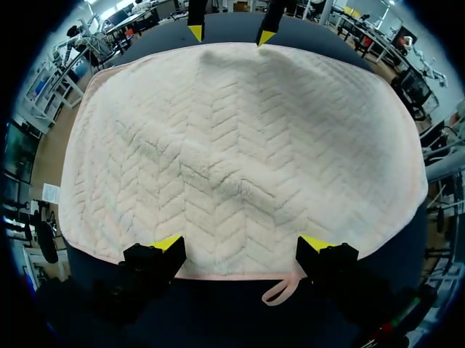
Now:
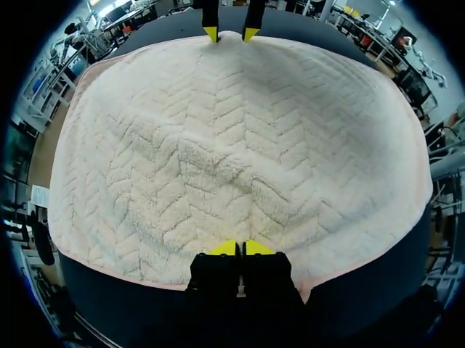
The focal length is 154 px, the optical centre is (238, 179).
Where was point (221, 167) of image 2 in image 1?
[215, 170]
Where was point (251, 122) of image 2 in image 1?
[243, 129]
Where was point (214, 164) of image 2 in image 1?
[209, 167]
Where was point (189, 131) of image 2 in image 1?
[189, 138]
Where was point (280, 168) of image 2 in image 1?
[267, 169]
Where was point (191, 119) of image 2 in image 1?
[191, 127]
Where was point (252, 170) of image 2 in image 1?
[241, 172]
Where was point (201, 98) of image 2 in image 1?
[200, 108]
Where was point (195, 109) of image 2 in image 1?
[195, 118]
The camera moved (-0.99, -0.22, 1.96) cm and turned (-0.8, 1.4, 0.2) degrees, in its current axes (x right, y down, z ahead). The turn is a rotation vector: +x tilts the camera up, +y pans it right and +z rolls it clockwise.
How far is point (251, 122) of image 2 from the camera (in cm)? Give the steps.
Match in image 1: (243, 129)
Lens distortion: small
Without the rotation = (243, 129) rotated by (0.8, -1.4, -0.2) degrees = (239, 127)
Parallax in x = 239 - 251 = -12 px
Pixels from centre = 239 - 238 = 1 px
Depth = (focal length * move right - pixels from centre * move ahead) / parallax = (154 * (-0.99) - 1 * 1.96) / (-12) = (-152.46 - 1.96) / (-12) = -154.42 / (-12) = 12.9 cm
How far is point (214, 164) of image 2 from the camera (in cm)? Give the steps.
Match in image 1: (209, 167)
Lens distortion: small
Without the rotation = (209, 167) rotated by (0.8, -1.4, -0.2) degrees = (205, 165)
Parallax in x = 205 - 214 = -9 px, too small to triangulate
Depth ≈ 11.0 cm
